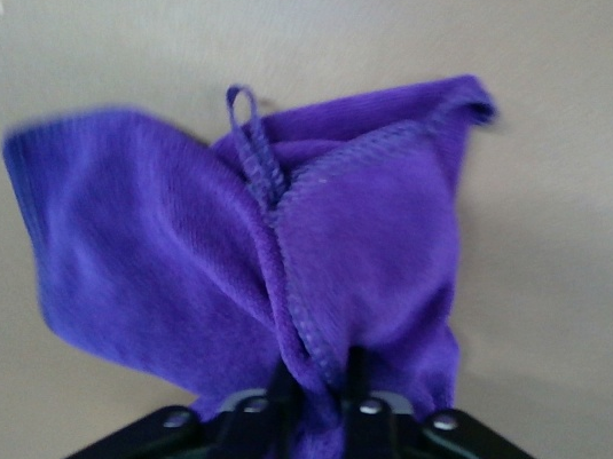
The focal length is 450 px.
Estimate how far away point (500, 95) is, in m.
0.157
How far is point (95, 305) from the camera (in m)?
0.158
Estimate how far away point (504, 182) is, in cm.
16.2
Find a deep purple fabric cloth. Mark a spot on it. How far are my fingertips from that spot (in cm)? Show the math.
Where the fingertips would meet: at (326, 374), depth ≈ 16.4 cm
Deep purple fabric cloth: at (296, 239), depth ≈ 13.3 cm
Forward = object depth - fingertip depth = 13.3 - 16.4 = -3.1 cm
Right of the fingertips ≈ -0.7 cm
Down from the fingertips ≈ -5.2 cm
Distance = √(forward² + right² + down²) = √((-3.1)² + (-0.7)² + (-5.2)²) = 6.1 cm
